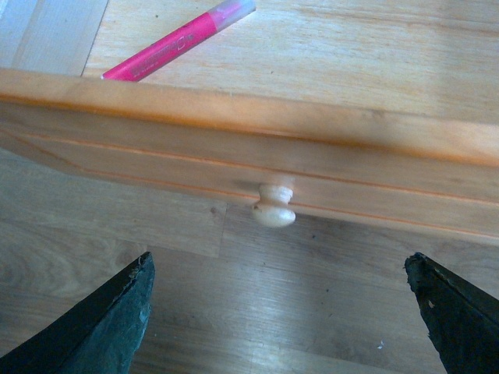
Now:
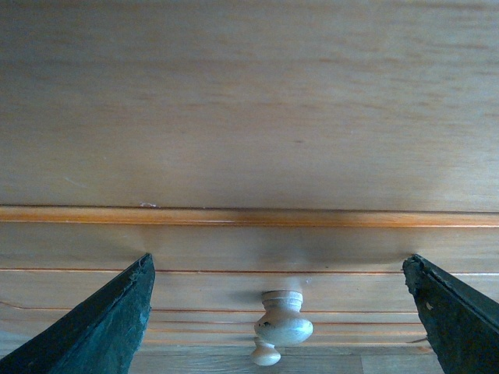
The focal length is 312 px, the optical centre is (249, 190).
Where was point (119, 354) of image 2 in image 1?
on the gripper
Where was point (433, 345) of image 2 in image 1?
on the gripper
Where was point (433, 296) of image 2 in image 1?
on the gripper
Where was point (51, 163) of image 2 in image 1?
out of view
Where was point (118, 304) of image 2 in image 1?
on the gripper
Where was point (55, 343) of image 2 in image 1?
on the gripper
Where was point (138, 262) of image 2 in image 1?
on the gripper
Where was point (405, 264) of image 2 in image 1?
on the gripper
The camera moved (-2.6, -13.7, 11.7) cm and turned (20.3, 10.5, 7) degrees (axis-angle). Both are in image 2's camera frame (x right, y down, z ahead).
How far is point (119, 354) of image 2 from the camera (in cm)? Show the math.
In image 1: it moves with the camera, so can't triangulate
Depth ~ 7.8 cm
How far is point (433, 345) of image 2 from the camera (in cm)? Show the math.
In image 1: it moves with the camera, so can't triangulate
Depth ~ 8.7 cm
